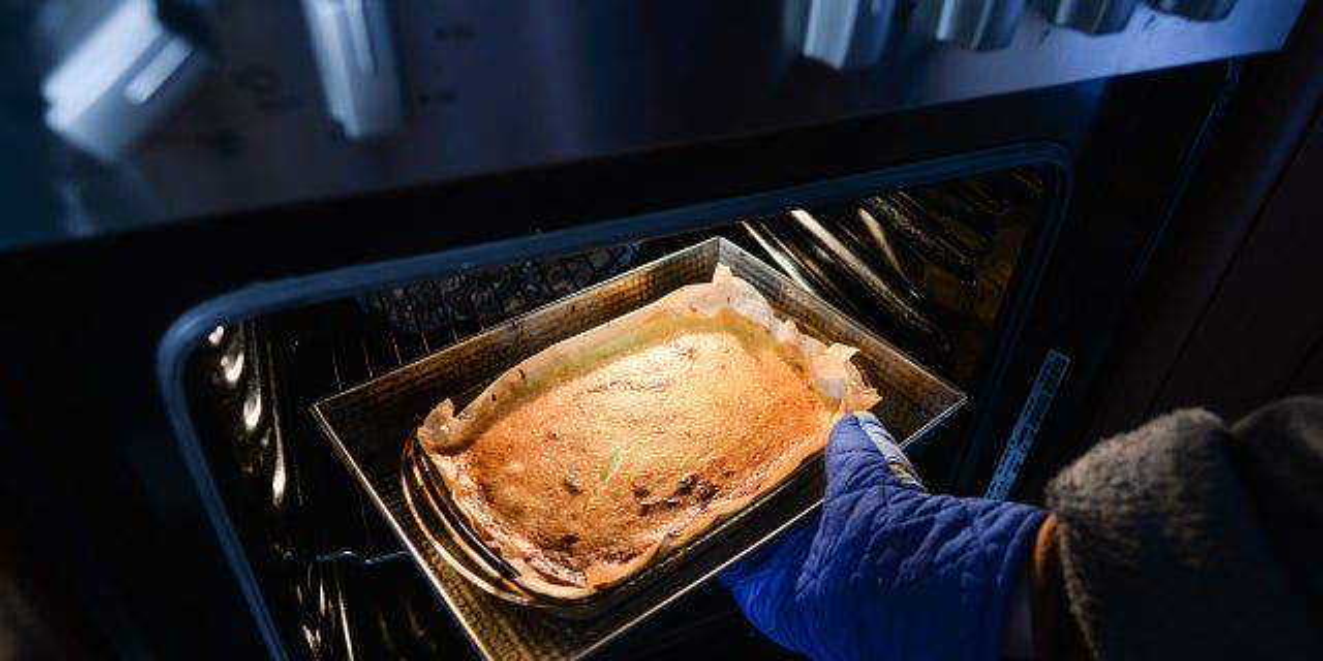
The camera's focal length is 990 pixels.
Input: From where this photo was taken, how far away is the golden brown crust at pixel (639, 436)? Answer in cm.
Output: I'd say 59.8cm.
